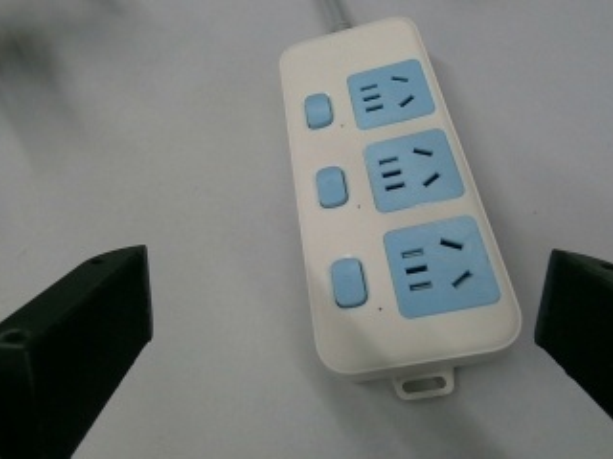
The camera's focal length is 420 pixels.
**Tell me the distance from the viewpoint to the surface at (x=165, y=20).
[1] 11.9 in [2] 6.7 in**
1

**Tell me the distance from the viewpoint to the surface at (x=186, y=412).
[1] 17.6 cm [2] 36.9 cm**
1

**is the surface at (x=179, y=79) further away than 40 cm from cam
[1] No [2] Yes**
1

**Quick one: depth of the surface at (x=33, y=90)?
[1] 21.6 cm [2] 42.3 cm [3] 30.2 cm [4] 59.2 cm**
3

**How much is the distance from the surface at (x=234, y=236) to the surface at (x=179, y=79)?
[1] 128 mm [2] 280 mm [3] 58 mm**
1

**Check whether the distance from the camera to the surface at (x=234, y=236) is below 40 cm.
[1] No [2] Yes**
2

